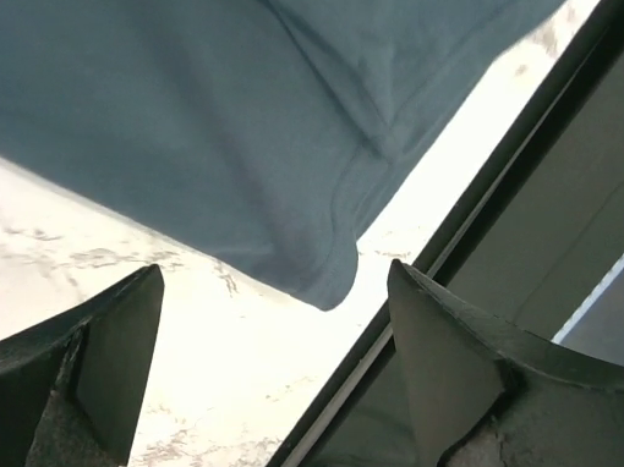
Q: Where's the cloth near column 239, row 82 relative to the claw, left or right? Use a full sentence.
A: Relative to the gripper, the cloth is on the left.
Q: how far do the fingers have to go forward to get to the cloth
Use a full sentence.
A: Looking down the gripper's axis, the fingertips are behind the cloth by 11.2 cm.
